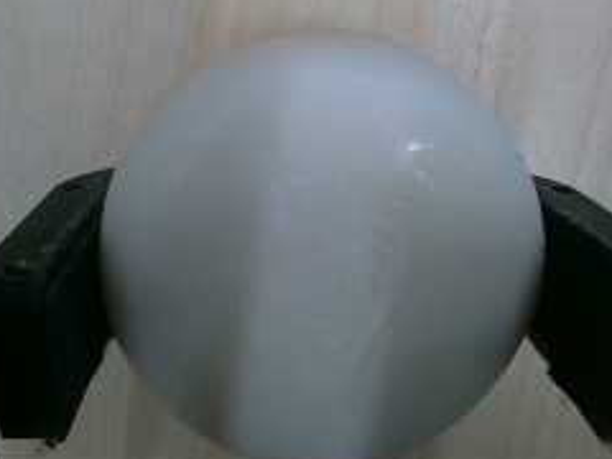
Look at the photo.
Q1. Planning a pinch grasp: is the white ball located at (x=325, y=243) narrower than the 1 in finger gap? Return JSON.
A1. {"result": false}

